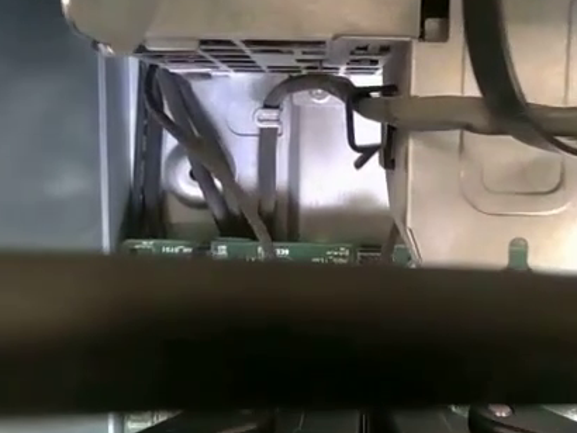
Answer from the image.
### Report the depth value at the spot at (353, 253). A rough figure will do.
20cm.

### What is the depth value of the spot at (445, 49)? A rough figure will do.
11cm.

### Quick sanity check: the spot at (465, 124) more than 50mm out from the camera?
Yes.

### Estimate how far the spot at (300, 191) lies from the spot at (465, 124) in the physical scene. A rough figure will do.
12cm.

